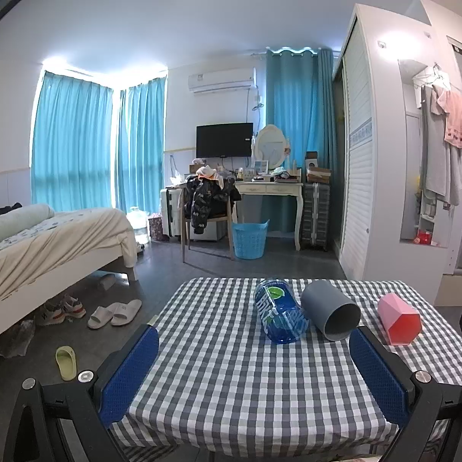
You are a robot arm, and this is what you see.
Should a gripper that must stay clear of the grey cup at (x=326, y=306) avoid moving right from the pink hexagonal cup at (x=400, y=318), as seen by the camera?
No
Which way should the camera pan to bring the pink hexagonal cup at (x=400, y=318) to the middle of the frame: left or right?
Right
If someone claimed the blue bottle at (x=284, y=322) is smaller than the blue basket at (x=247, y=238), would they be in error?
No
